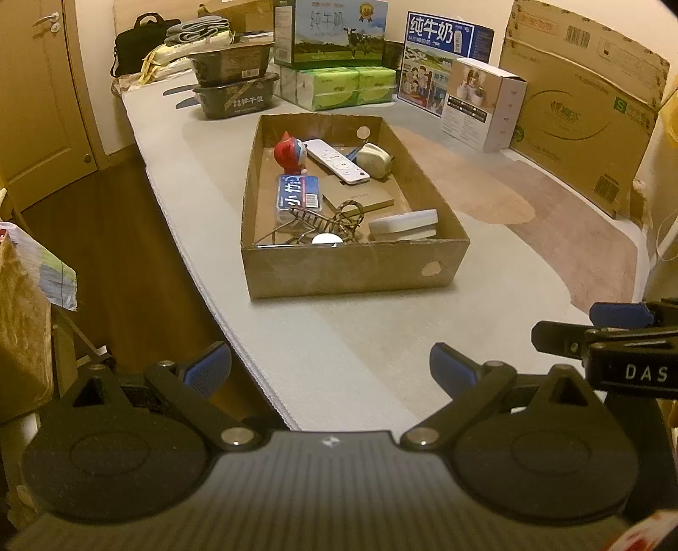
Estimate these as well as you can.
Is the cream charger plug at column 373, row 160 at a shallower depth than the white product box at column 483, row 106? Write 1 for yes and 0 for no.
1
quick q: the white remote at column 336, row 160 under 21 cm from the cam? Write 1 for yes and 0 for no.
0
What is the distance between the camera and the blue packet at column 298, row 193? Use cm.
36.9 cm
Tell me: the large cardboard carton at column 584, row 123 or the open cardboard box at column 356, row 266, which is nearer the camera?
the open cardboard box
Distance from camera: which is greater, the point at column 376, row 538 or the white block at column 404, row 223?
the white block at column 404, row 223
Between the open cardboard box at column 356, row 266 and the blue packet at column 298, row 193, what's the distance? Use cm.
13.7 cm
